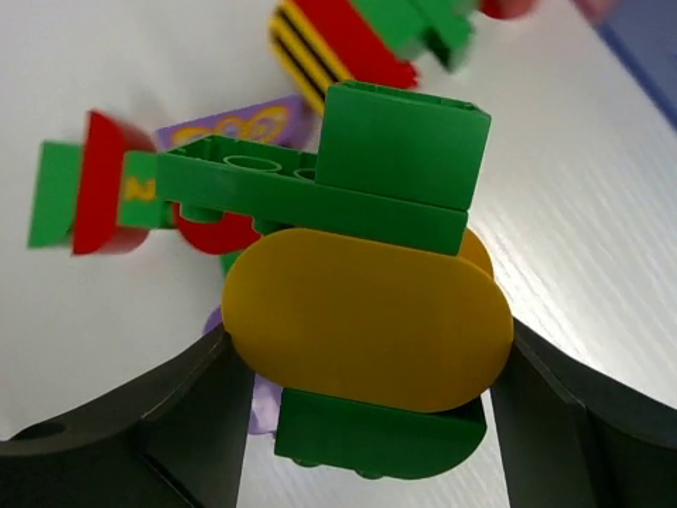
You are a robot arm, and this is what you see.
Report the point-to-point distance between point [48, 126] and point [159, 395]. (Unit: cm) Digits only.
23.3
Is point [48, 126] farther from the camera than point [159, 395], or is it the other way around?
point [48, 126]
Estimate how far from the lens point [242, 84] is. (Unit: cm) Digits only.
26.5
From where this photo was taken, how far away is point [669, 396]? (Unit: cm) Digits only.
23.6
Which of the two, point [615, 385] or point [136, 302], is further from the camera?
point [136, 302]
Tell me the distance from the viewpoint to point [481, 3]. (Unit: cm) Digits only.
23.9
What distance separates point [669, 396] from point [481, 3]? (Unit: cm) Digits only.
19.4
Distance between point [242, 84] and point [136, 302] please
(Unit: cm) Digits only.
11.5
